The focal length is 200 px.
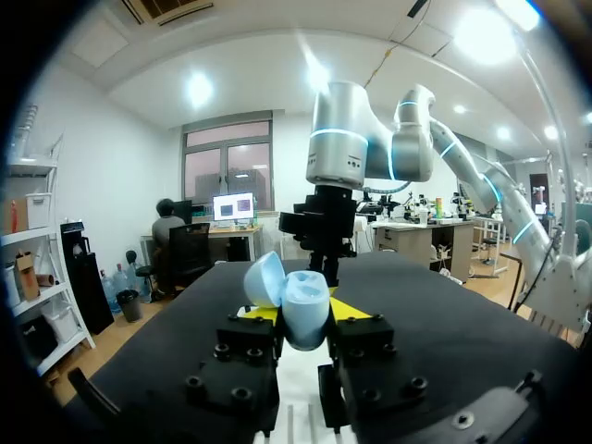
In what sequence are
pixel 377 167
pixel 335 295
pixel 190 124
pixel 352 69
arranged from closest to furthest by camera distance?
1. pixel 377 167
2. pixel 335 295
3. pixel 352 69
4. pixel 190 124

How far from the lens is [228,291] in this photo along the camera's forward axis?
0.428 metres

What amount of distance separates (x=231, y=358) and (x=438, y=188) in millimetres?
3563

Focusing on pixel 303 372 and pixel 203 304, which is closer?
pixel 303 372

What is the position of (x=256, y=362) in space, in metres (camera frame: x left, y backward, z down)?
(0.019, -0.062, 0.054)

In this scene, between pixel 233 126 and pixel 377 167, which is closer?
pixel 377 167

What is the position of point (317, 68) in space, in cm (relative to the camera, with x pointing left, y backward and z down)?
(-14.3, -161.1, -171.9)

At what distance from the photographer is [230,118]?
258.2 cm

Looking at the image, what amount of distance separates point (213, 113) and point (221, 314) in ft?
9.806

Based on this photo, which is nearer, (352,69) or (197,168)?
(352,69)

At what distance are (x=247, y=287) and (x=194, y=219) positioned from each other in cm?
295.2

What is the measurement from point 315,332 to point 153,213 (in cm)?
302.5

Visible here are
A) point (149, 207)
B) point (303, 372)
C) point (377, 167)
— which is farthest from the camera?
point (149, 207)

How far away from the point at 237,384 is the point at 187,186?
11.276 feet

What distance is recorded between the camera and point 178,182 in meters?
2.705

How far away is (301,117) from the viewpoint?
8.633 ft

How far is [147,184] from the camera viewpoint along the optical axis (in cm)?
204.2

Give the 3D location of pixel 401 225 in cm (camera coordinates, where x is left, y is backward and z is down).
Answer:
(-81.4, -148.9, -0.8)

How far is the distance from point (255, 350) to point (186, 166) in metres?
3.527

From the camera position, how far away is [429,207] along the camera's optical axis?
1.956 m

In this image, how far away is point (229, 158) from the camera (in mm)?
2790

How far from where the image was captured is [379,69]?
1.528 meters

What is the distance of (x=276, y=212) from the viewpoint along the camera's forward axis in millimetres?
2708
